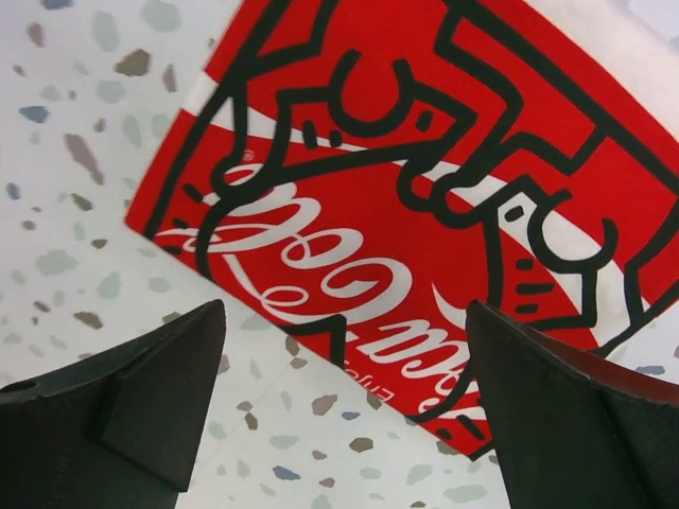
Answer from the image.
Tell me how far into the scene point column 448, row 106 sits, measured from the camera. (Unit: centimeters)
about 18.7cm
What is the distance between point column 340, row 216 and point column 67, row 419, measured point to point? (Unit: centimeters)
about 14.8cm
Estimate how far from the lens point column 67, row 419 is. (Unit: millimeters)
about 66mm
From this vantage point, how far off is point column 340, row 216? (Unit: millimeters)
about 200mm
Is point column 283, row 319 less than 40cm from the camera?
yes
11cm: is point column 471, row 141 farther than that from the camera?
yes
